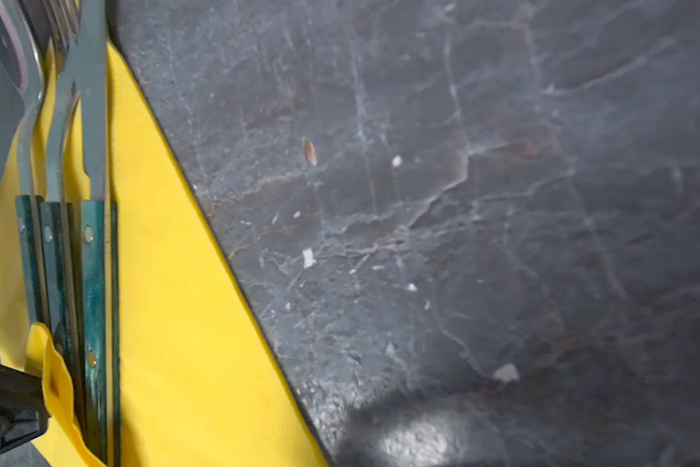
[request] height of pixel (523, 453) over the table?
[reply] It's 0.0 cm up.
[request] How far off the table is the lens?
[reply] It's 8.5 cm up.
